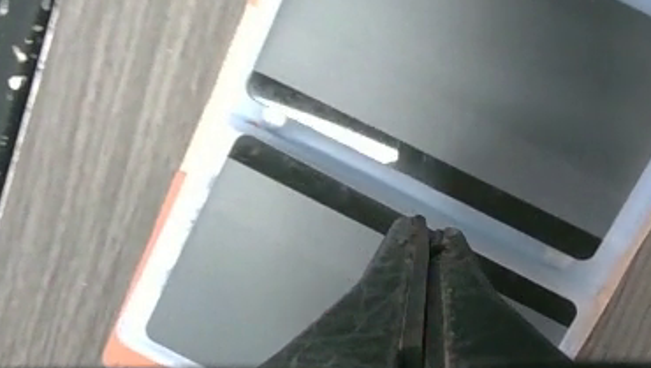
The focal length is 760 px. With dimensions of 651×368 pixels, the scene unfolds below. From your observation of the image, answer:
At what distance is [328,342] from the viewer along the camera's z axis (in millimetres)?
90

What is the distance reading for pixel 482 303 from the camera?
100 millimetres

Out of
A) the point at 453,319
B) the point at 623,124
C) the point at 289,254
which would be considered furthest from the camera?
the point at 289,254

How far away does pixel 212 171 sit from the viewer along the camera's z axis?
0.173 metres

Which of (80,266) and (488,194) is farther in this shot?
(80,266)

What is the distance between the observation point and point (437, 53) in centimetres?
15.8

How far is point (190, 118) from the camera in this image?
0.185 m

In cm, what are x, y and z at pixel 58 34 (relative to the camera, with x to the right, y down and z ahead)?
(-6.1, -3.5, 18.7)

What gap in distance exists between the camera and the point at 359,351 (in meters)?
0.087

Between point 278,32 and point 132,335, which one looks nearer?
point 278,32

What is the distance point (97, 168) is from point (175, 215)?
0.095 ft

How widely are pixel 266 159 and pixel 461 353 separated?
0.094 metres

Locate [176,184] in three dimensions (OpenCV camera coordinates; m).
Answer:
(-0.034, 0.000, 0.186)

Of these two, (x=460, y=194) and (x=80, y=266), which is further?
(x=80, y=266)

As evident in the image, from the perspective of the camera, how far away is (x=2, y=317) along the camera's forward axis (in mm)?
210

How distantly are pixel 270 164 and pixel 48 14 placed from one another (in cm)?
6.5

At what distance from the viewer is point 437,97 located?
0.526 feet

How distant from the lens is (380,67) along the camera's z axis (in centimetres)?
16.2

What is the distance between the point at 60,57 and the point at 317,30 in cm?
6.5

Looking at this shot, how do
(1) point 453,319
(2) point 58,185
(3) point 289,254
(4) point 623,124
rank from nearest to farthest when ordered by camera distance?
(1) point 453,319 < (4) point 623,124 < (3) point 289,254 < (2) point 58,185

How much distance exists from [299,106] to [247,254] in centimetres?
3.5

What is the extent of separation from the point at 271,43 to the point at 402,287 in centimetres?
7.5

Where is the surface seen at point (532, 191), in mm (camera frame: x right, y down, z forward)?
(45, 2, 160)
